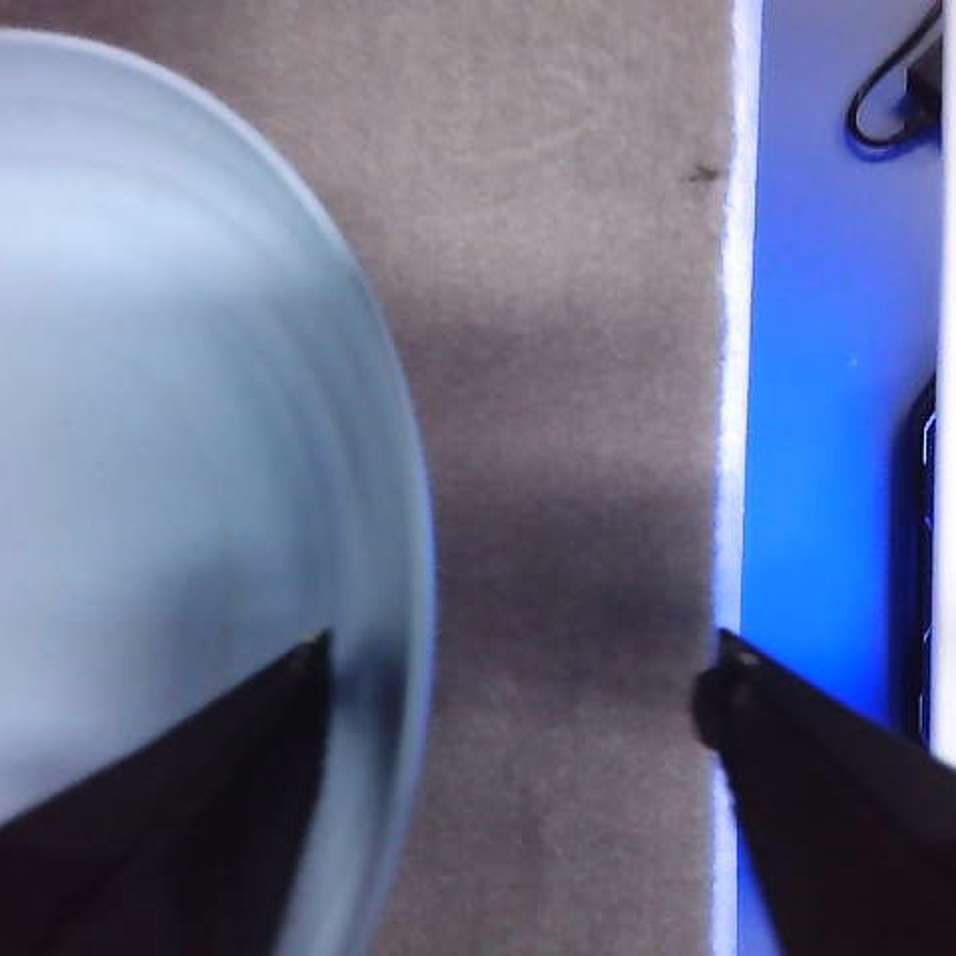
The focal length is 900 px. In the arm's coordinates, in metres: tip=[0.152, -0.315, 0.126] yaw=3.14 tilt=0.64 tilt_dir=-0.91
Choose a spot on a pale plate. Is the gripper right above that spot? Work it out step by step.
Pale plate: pixel (90, 459)
Spot straight below the gripper: (709, 632)
Error right in the picture: about -0.079 m
Error up in the picture: about 0.035 m
Picture right, in the arm's axes = (cos(yaw), sin(yaw)) = (cos(3.14), sin(3.14)) = (-1.000, 0.002)
Picture up, in the arm's axes = (-sin(yaw), cos(yaw)) = (-0.002, -1.000)
Move = error right * picture right + error up * picture up = -0.079 * (-1.000, 0.002) + 0.035 * (-0.002, -1.000) = (0.079, -0.035) m
Goal = tip + move = (0.152, -0.315) + (0.079, -0.035) = (0.231, -0.350) m
Distance to move = sqrt(0.079^2 + (-0.035)^2) = 0.086 m
Lined up (within 0.02 m)? 0.086 >= 0.02, so no
